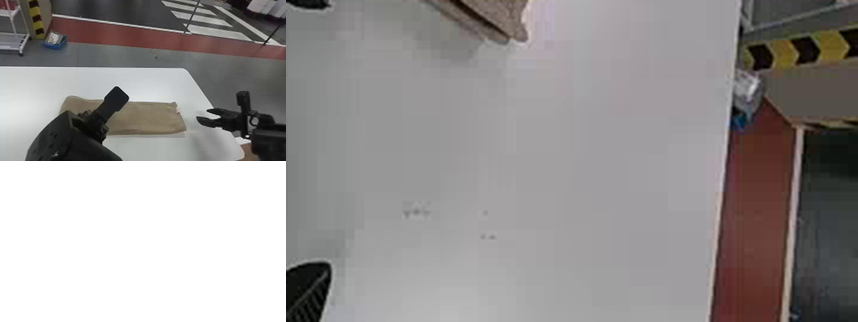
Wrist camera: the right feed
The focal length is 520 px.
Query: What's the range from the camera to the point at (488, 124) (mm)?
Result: 292 mm
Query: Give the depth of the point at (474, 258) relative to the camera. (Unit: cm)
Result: 28.3 cm
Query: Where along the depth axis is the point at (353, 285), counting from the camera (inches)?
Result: 9.1 in
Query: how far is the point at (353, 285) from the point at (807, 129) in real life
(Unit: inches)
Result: 126.2 in
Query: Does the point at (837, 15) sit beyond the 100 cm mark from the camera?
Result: Yes
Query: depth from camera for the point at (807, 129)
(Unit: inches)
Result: 121.2 in
